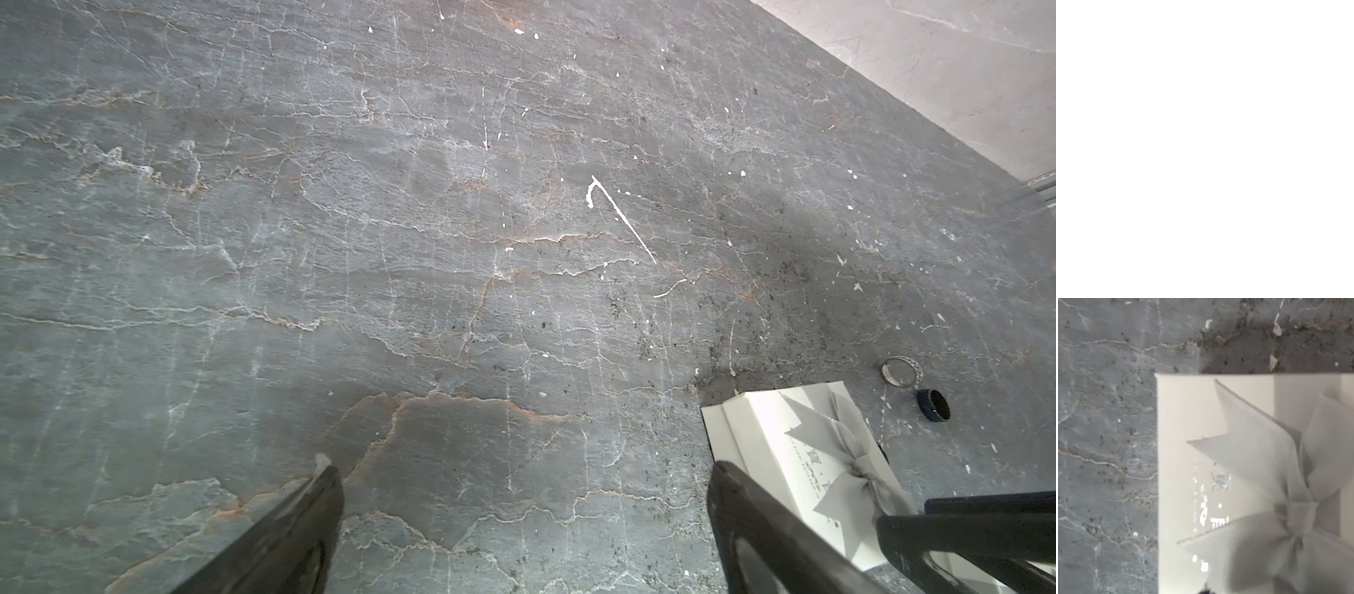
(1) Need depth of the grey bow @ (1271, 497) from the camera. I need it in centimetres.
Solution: 10.1 centimetres
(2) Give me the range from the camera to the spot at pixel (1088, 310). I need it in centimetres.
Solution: 15.2 centimetres
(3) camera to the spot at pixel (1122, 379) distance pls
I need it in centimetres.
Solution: 15.6 centimetres
